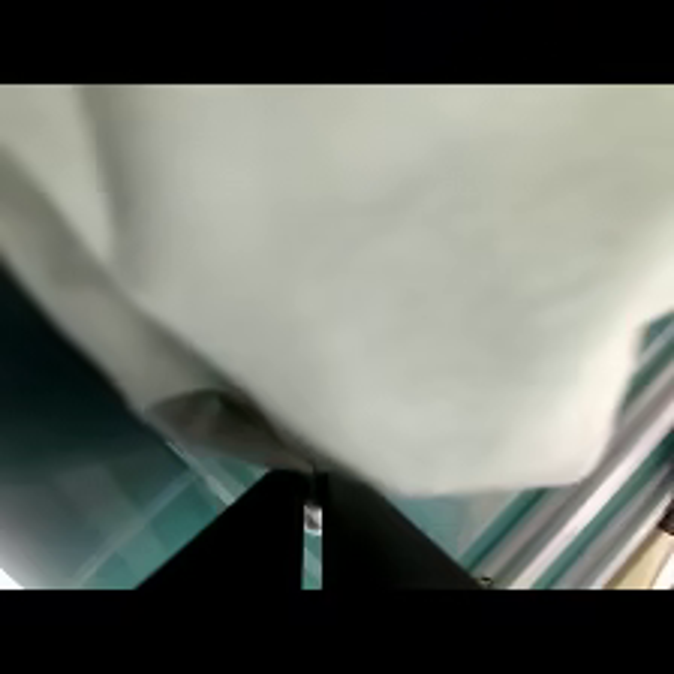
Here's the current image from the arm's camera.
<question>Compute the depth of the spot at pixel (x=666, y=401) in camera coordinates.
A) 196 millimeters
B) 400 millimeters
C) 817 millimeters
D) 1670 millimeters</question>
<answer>B</answer>
